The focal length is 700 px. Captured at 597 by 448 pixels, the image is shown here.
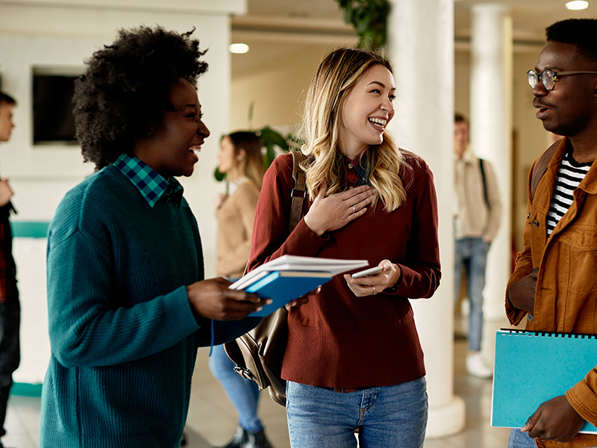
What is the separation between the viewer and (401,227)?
1.94 m

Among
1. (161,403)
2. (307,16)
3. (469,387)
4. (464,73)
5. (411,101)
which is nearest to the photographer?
(161,403)

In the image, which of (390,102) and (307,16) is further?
(307,16)

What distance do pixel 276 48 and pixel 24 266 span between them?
8209mm

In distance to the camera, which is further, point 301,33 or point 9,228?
point 301,33

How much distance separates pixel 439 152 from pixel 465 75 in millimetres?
9741

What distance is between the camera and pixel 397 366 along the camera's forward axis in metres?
1.89

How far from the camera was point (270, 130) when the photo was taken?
5.57 metres

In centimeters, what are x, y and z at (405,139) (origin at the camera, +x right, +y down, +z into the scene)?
(62, -49, 400)

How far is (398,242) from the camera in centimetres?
195

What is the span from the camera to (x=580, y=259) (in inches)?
62.2

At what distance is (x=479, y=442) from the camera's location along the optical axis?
4.08m

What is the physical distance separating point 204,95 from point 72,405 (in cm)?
653

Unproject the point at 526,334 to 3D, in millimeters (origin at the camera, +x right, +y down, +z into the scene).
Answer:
(517, 249, 1571)

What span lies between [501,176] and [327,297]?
22.7 ft

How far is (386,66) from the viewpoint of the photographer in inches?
80.3

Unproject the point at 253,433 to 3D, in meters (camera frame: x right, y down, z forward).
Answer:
(-0.25, 1.15, 3.85)

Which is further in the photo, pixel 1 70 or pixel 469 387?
pixel 1 70

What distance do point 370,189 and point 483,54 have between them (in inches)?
286

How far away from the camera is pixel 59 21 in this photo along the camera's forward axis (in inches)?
290

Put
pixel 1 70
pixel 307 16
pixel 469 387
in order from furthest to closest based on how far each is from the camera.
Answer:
pixel 307 16
pixel 1 70
pixel 469 387

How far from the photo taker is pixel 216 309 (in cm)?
132

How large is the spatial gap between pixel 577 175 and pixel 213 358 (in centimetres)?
275
